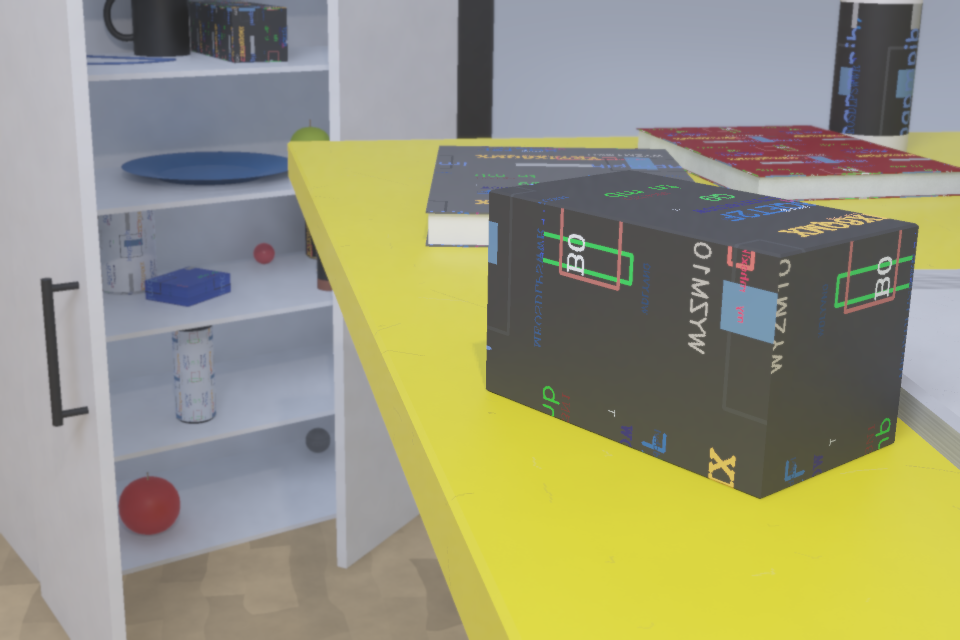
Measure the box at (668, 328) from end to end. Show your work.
Physical span ≈ 13.8 cm
Edges: (487, 295), (901, 372)
Span in the image = √((901 − 487)² + (372 − 295)²) = 421 px
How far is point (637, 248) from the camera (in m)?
0.388
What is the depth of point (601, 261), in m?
0.401
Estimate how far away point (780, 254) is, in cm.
34.9
